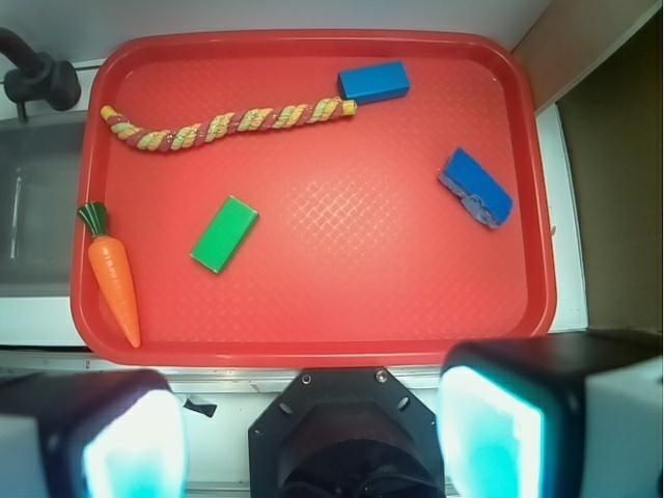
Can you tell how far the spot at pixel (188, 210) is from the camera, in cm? about 29.9cm
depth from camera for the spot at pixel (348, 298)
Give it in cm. about 29.4cm
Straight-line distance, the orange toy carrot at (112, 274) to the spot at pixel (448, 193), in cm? about 29.7cm
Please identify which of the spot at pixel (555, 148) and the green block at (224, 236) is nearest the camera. the green block at (224, 236)
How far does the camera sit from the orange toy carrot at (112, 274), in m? about 0.272m
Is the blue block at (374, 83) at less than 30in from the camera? yes
